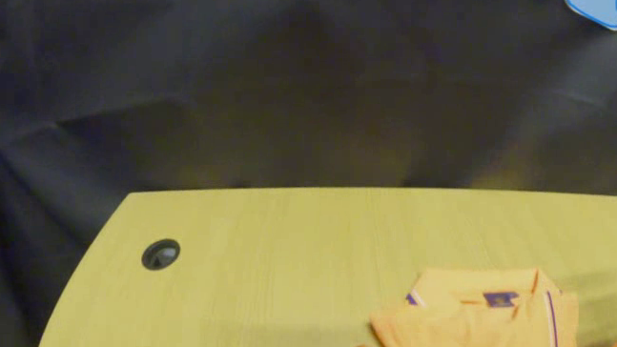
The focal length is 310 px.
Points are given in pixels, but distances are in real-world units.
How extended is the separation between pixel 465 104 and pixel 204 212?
0.421 metres

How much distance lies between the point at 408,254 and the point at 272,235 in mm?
181

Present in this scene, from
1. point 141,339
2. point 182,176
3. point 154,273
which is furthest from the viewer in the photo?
point 182,176

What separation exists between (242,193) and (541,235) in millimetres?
474

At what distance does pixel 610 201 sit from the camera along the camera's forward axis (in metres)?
0.396

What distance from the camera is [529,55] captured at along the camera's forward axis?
314mm

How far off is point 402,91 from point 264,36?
196 millimetres

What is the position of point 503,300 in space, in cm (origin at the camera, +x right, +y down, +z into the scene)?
(21.0, 15.0, 25.3)

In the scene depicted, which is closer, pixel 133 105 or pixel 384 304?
pixel 384 304

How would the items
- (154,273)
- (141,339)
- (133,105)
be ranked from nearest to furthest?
(141,339) → (154,273) → (133,105)

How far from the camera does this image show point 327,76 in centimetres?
37.8

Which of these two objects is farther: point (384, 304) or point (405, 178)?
point (405, 178)

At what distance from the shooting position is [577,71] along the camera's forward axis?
0.991ft

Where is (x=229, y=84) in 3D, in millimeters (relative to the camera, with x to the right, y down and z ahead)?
(-108, -139, 390)

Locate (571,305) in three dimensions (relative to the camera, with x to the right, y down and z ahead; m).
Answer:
(0.298, 0.156, 0.218)

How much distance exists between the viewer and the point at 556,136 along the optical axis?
37.7cm

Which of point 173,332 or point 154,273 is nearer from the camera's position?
point 173,332

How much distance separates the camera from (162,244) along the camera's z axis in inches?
15.34

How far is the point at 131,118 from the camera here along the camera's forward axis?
1.378ft

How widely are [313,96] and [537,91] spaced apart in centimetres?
32.5

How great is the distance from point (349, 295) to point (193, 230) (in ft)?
0.815

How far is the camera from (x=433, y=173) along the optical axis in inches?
17.65

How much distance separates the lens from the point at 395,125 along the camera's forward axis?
409mm
